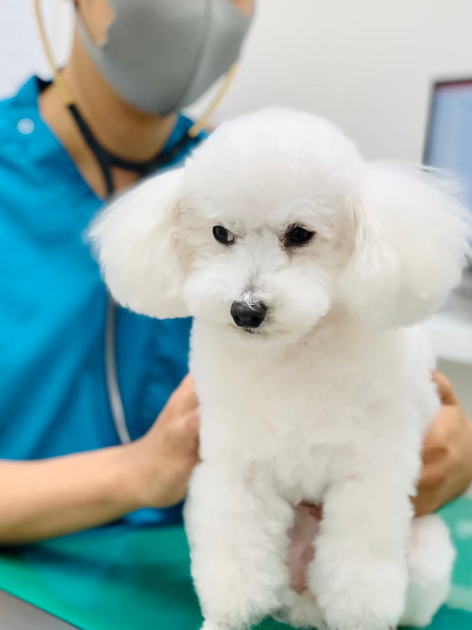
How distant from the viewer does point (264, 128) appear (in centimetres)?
63

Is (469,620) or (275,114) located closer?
(275,114)

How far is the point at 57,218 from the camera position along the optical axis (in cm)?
113

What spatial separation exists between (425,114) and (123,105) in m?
1.17

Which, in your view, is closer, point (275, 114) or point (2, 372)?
point (275, 114)

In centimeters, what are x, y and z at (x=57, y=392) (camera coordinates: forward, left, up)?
(111, 24, -11)

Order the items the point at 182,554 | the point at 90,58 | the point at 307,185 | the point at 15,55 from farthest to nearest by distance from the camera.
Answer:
the point at 15,55 → the point at 90,58 → the point at 182,554 → the point at 307,185

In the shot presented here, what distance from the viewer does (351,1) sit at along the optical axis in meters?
2.33

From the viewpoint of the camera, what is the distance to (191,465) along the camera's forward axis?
821mm

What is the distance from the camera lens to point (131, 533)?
40.7 inches

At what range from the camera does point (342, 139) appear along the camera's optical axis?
65cm

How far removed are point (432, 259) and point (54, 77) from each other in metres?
0.78

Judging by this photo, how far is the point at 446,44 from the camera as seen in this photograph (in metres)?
2.06

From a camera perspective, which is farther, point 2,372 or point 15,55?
point 15,55

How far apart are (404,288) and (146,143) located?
2.31 ft

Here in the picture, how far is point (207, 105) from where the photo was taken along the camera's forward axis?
6.81 ft

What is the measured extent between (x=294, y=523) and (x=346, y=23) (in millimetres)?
1909

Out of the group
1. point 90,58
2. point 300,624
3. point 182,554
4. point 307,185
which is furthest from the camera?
point 90,58

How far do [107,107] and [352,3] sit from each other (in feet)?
4.50

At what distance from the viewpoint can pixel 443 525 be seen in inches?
32.1

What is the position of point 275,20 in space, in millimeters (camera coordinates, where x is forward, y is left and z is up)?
(2295, -110, 813)

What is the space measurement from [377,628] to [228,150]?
0.41 metres

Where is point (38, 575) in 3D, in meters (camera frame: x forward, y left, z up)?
(0.87, 0.21, -0.28)
